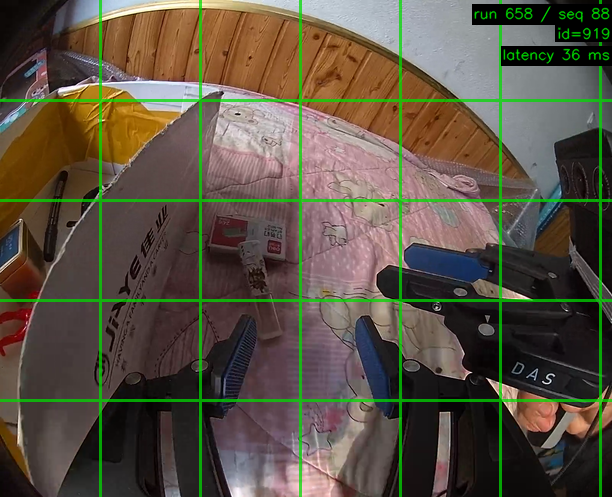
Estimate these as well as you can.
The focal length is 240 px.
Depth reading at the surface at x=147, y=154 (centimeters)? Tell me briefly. About 7.8 cm.
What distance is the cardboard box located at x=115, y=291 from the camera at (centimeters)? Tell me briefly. 7.7 cm.
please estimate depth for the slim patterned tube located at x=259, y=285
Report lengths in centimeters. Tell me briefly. 18.3 cm.
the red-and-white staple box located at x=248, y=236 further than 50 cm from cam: no
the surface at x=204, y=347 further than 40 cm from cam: no
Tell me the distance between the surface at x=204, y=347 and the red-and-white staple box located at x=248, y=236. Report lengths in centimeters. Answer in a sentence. My estimate is 10.4 cm.
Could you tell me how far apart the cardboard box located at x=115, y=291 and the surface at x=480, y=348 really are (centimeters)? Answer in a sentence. They're about 14.6 cm apart.
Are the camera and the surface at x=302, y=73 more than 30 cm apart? yes
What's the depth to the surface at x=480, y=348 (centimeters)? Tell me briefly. 6.1 cm or so.
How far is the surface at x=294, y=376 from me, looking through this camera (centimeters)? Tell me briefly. 16.5 cm or so.
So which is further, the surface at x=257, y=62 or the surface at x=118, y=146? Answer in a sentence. The surface at x=257, y=62 is the farther one.
